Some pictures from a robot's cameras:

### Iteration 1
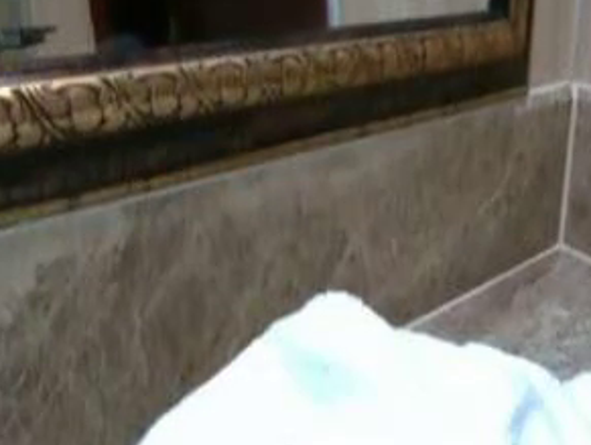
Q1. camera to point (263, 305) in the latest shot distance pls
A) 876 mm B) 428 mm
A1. B

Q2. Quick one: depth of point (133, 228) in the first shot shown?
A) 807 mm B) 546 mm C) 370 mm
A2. C


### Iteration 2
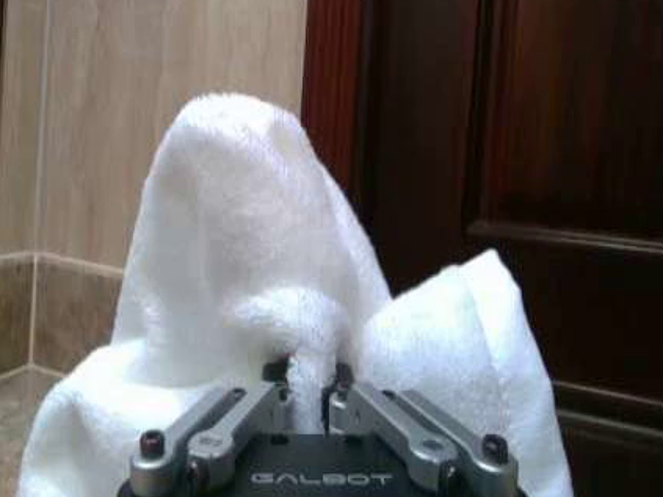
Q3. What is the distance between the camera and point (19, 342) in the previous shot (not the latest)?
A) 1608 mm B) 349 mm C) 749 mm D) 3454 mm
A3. B

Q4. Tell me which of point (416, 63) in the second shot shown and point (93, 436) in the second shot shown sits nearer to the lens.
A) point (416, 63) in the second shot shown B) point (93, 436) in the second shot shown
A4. B

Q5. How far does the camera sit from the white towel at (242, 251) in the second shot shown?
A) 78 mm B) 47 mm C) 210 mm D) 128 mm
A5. C

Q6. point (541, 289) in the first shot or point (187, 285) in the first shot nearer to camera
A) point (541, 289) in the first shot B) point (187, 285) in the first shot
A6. B

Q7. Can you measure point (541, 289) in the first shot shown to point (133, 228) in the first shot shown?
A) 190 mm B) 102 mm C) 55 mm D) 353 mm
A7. D

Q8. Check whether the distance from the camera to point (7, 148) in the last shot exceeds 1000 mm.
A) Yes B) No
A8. B

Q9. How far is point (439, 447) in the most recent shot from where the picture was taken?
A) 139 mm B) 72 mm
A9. A

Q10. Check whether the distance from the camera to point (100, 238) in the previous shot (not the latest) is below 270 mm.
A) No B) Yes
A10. A

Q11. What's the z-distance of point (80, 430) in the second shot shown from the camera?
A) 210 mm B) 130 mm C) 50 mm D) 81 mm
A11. A

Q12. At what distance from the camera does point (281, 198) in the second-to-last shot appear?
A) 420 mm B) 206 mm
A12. A

